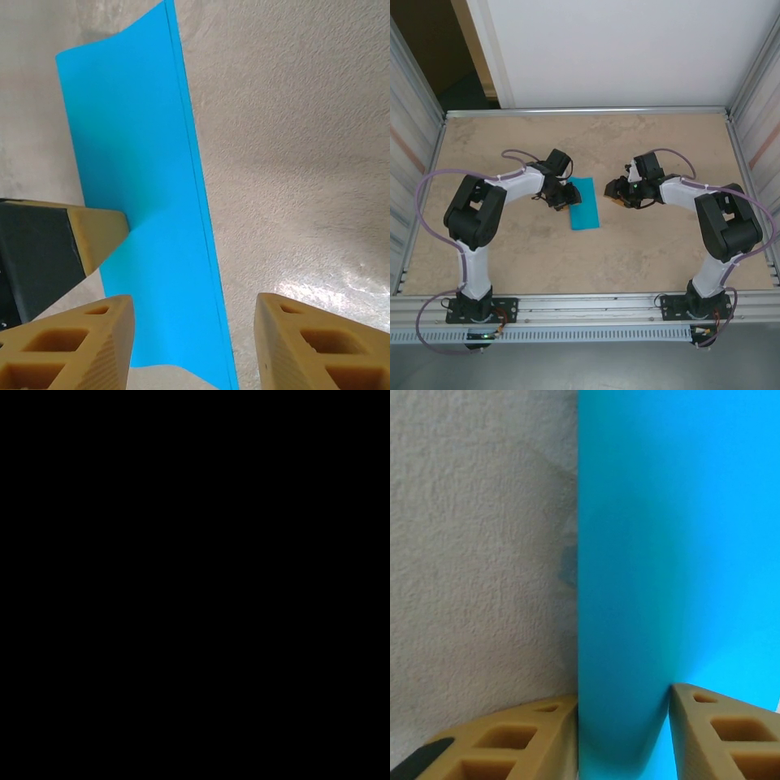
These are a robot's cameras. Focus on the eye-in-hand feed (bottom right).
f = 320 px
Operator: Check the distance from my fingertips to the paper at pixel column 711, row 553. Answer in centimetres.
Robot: Straight-line range from the fingertips to the paper at pixel column 711, row 553: 4.9 centimetres.
